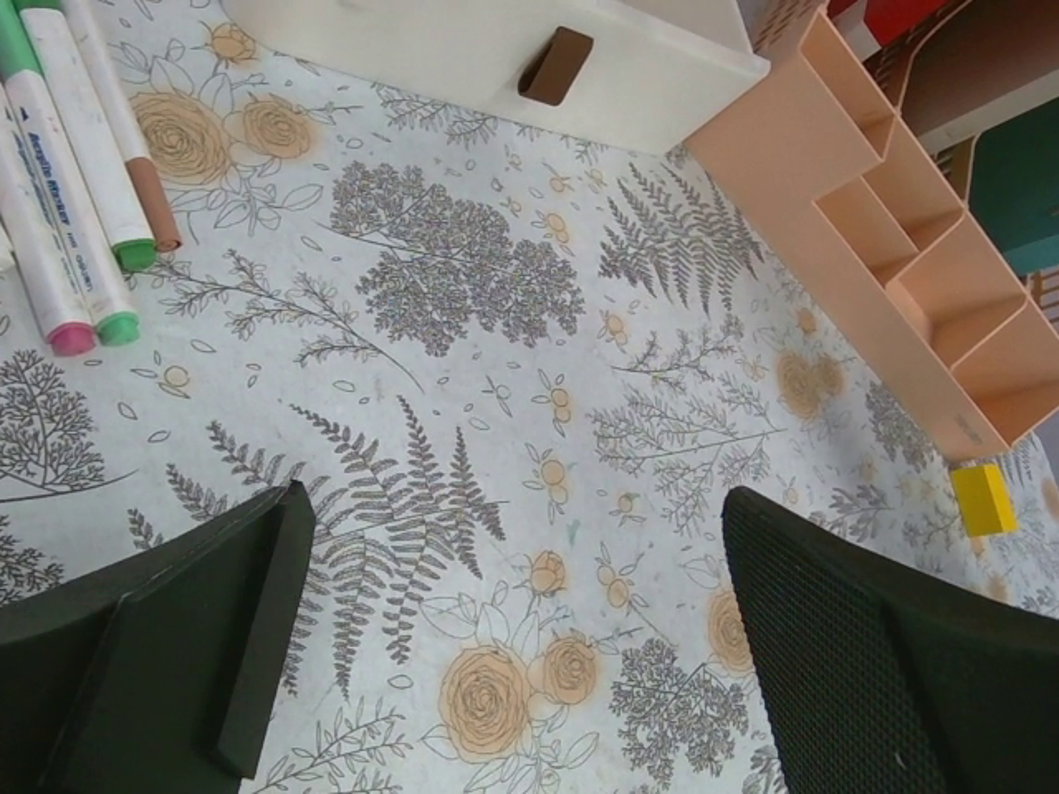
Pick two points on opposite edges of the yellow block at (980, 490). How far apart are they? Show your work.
Physical size: about 4.8 cm
Endpoints: (974, 467), (993, 533)
Size in pixels = sqrt((993 - 974)^2 + (533 - 467)^2) = 69 px
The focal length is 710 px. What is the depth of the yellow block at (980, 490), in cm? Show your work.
Depth = focal length * physical size / size in pixels = 710 * 4.8 / 69 = 49.4 cm
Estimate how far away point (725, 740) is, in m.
0.327
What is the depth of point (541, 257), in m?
0.351
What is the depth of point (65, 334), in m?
0.212
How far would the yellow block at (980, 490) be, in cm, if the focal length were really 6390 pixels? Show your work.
Depth = focal length * physical size / size in pixels = 6390 * 4.8 / 69 = 444.5 cm
